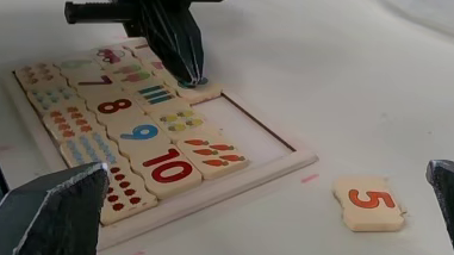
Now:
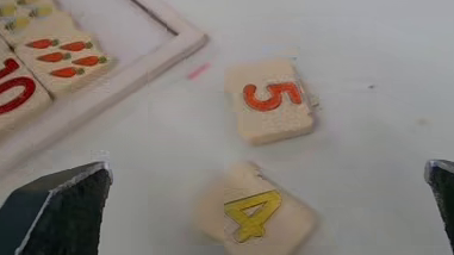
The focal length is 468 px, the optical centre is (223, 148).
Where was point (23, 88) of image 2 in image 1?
[182, 168]
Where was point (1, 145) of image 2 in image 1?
[164, 204]
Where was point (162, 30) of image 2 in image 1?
[283, 147]
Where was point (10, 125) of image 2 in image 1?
[172, 191]
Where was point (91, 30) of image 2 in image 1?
[230, 139]
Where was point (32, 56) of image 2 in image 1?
[189, 149]
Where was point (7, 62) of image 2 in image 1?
[170, 150]
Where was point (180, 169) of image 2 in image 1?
[299, 239]
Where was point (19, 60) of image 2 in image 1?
[179, 150]
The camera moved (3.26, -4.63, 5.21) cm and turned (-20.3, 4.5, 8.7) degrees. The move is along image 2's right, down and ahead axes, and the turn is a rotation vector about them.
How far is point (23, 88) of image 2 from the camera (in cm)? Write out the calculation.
In image 1: (182, 168)
Lens distortion: small
Without the rotation = (182, 168) rotated by (20.3, -4.5, -8.7) degrees = (132, 7)
Shift in x = 132 - 23 = 109 px
Pixels from centre = 132 - 223 = -91 px
Depth = (focal length * move right - pixels from centre * move ahead) / shift = (468 * 3.26 - (-91) * 5.21) / 109 = (1525.68 - (-474.11)) / 109 = 1999.79 / 109 = 18.3 cm
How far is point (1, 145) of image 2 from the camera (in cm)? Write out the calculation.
In image 1: (164, 204)
Lens distortion: small
Without the rotation = (164, 204) rotated by (20.3, -4.5, -8.7) degrees = (121, 48)
Shift in x = 121 - 1 = 120 px
Pixels from centre = 121 - 223 = -102 px
Depth = (focal length * move right - pixels from centre * move ahead) / shift = (468 * 3.26 - (-102) * 5.21) / 120 = (1525.68 - (-531.42)) / 120 = 2057.1 / 120 = 17.1 cm
